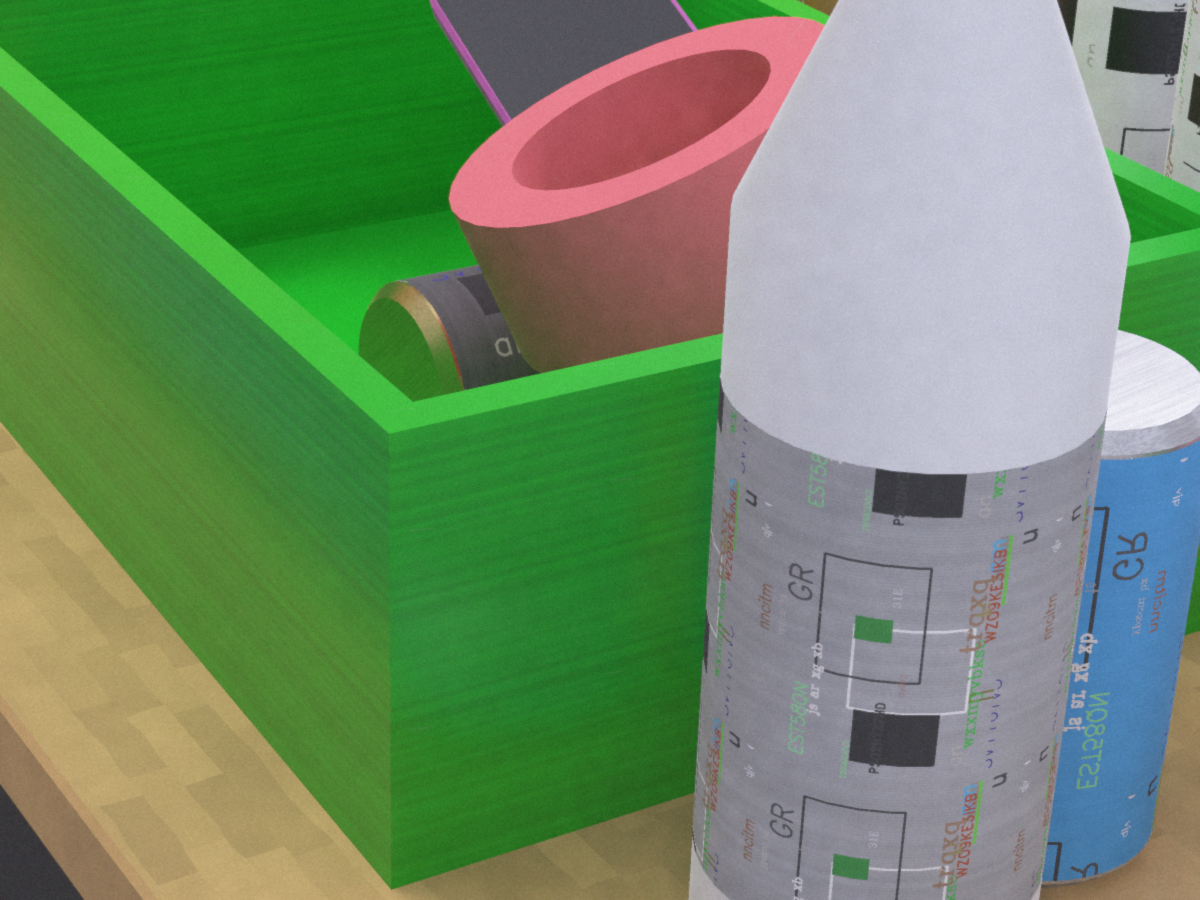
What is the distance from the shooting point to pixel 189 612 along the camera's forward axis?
2.239 feet

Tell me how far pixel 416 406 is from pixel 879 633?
0.12 meters

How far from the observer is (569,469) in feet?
1.88

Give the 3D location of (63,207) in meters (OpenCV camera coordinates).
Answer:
(-0.149, -0.067, 0.704)

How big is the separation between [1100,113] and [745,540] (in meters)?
0.43

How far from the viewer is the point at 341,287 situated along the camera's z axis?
0.90 metres

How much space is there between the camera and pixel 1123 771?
0.59 metres

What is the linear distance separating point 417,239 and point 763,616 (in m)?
0.47

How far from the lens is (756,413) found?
0.48m

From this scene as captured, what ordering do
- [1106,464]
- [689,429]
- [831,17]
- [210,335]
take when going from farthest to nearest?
[210,335]
[689,429]
[1106,464]
[831,17]

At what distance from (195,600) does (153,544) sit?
29 mm

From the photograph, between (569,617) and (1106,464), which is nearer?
(1106,464)

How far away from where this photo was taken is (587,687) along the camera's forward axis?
23.71 inches

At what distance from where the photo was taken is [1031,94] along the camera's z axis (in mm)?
453

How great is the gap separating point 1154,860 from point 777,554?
0.596 ft

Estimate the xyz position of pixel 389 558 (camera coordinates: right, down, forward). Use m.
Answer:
(-0.046, 0.024, 0.556)

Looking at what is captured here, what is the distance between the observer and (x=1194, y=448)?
0.56 m

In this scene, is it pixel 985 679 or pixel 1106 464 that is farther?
pixel 1106 464

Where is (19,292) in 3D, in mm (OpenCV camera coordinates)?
(-173, -47, 758)

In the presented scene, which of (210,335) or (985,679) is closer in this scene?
(985,679)

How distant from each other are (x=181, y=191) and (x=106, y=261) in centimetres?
23.2

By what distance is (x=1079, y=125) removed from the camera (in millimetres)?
462

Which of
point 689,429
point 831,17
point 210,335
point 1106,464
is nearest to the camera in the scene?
point 831,17
